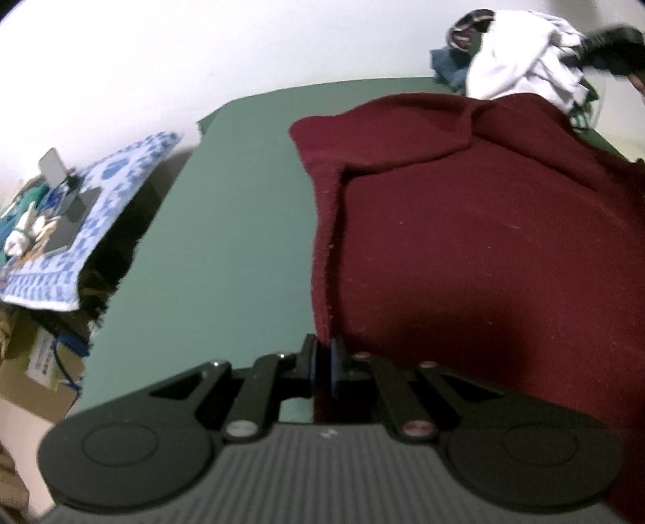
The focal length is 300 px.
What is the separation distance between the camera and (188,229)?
0.292 meters

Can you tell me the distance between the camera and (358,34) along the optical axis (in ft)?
1.586

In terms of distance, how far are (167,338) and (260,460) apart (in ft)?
0.650

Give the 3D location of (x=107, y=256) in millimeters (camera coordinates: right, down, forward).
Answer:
(-425, -23, 442)

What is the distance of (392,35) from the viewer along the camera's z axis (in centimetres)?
48.3

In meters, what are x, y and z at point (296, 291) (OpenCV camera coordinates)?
(-0.027, 0.017, 0.220)

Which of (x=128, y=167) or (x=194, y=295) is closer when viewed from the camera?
(x=194, y=295)

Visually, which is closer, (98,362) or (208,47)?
(98,362)

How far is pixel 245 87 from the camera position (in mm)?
562

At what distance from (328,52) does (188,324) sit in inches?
23.66

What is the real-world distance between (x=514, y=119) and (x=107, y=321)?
51.1 centimetres

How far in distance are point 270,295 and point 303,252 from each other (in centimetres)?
4.7

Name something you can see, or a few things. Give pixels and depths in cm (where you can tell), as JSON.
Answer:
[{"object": "dark red sweater", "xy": [484, 242]}, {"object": "green table cover", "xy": [234, 242], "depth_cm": 26.5}, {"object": "cardboard box", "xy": [36, 363]}, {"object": "blue-patterned cloth", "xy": [93, 214], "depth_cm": 38.0}]

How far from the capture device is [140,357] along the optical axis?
7.76 inches

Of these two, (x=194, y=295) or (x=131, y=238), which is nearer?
(x=194, y=295)

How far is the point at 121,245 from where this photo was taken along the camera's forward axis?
49.1 centimetres

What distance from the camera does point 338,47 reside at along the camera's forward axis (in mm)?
508

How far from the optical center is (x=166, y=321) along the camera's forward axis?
21.7 cm
